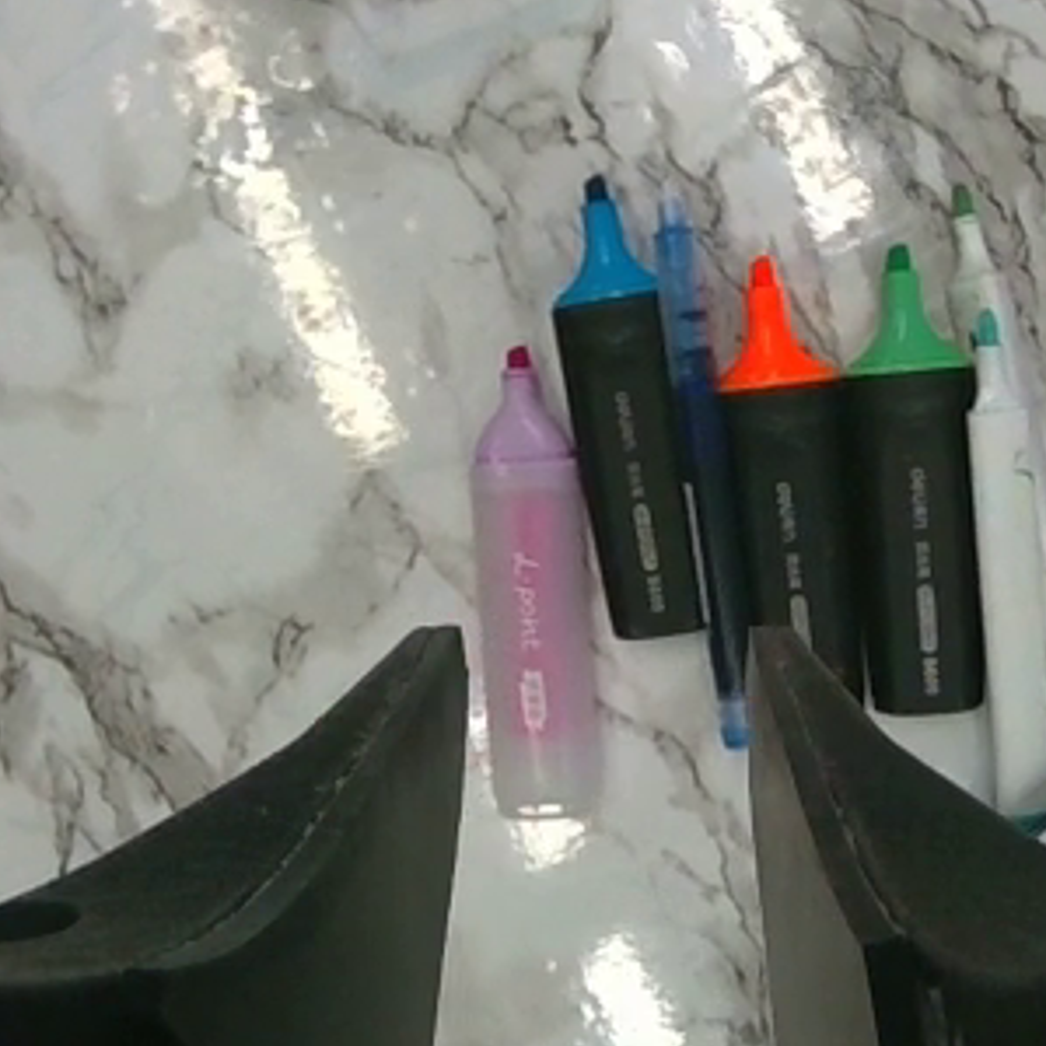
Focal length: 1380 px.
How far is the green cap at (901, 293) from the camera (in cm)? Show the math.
Real size ≈ 2.7 cm
Edge pixels: (897, 246), (908, 371)
Size in pixels = √((908 − 897)² + (371 − 246)²) = 125 px
Distance = focal length × real size ÷ size in pixels = 1380 × 2.7 ÷ 125 = 29.8 cm
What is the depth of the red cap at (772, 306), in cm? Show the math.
Real size ≈ 2.8 cm
Edge pixels: (767, 256), (780, 385)
Size in pixels = √((780 − 767)² + (385 − 256)²) = 130 px
Distance = focal length × real size ÷ size in pixels = 1380 × 2.8 ÷ 130 = 29.7 cm
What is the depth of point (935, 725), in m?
0.301
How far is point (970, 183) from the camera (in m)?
0.296
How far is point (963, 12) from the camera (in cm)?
29.4
